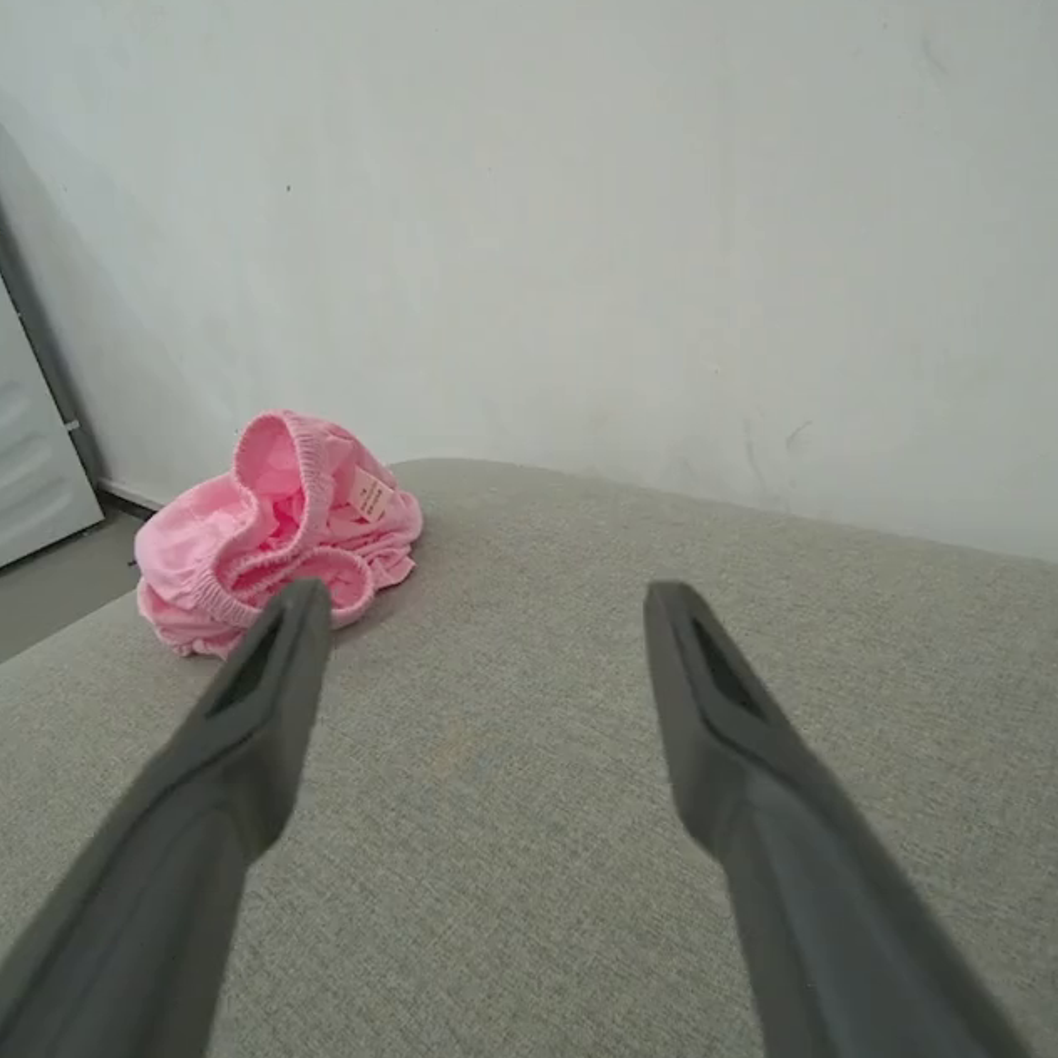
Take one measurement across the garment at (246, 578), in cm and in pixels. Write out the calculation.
True size ≈ 14.6 cm
Edge pixels: (174, 649), (374, 456)
Size in the image = √((374 - 174)² + (649 - 456)²) = 278 px
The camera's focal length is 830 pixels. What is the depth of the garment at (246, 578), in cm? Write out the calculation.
Distance = focal length × true size / size in the image = 830 × 14.6 / 278 = 43.6 cm
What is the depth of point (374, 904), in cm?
26.4
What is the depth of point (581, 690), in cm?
33.6
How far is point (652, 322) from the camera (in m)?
0.640
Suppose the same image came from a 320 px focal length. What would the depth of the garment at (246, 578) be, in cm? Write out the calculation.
Distance = focal length × true size / size in the image = 320 × 14.6 / 278 = 16.8 cm
